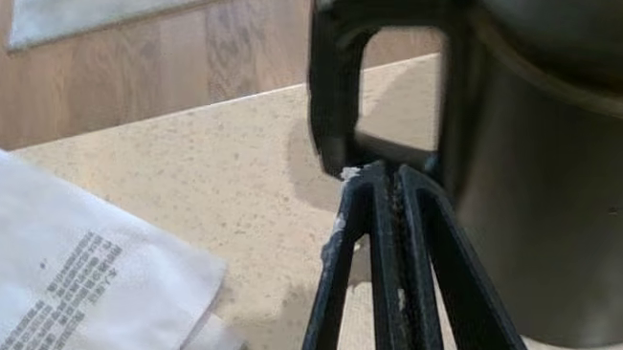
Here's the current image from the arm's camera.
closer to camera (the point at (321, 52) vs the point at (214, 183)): The point at (321, 52)
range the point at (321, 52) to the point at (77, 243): 23.6 cm
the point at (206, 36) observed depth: 170.8 cm
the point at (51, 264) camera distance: 38.6 cm
